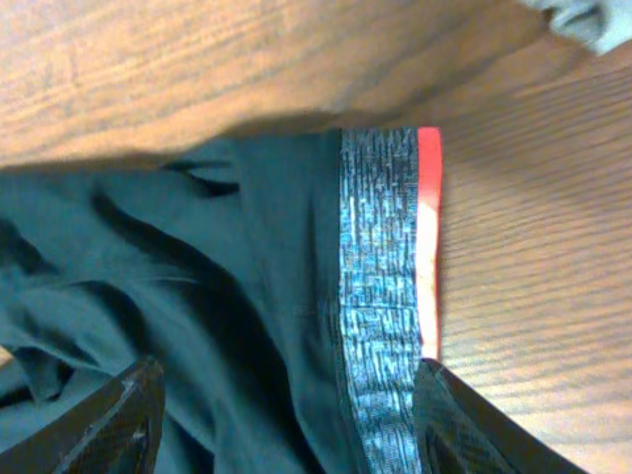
**Question:** I'm aiming for the black cloth at pixel (87, 269): left or right from here?
**Answer:** Left.

**Question:** distance from camera to the black cloth at pixel (87, 269)?
**Answer:** 259 millimetres.

